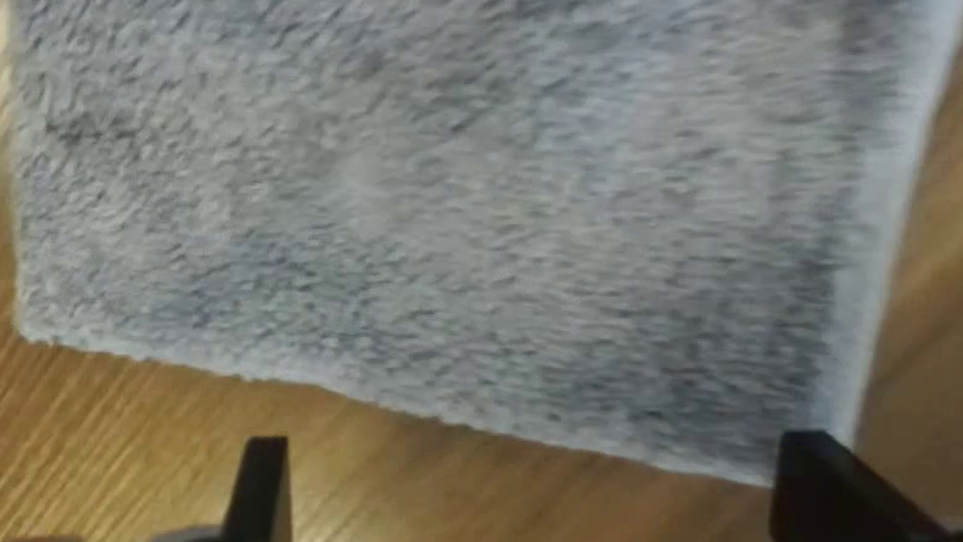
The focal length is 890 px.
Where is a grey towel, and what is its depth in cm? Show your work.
Position in the image: (464, 174)
Endpoints: (17, 205), (905, 205)
Span in pixels = 905 - 17 = 888 px
Real span ≈ 18.9 cm
Distance = focal length * real span / span in pixels = 890 * 18.9 / 888 = 18.9 cm
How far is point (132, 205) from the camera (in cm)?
20.0
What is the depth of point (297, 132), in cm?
18.9
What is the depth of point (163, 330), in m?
0.210
